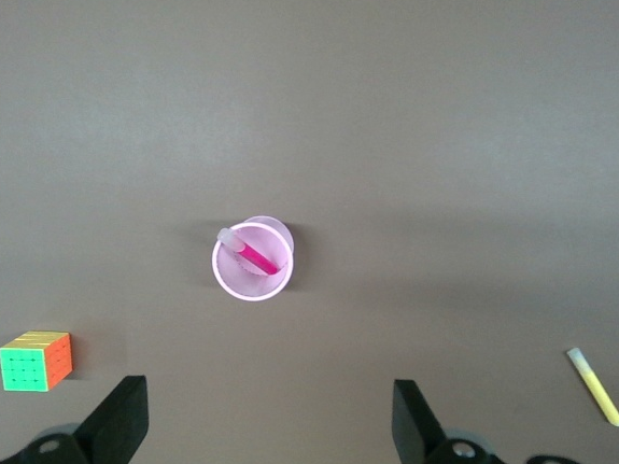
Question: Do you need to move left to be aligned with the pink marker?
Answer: Yep

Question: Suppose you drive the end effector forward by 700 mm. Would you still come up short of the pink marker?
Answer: Nope

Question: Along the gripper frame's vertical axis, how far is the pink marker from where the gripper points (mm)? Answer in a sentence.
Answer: Moving 47 mm up aligns it.

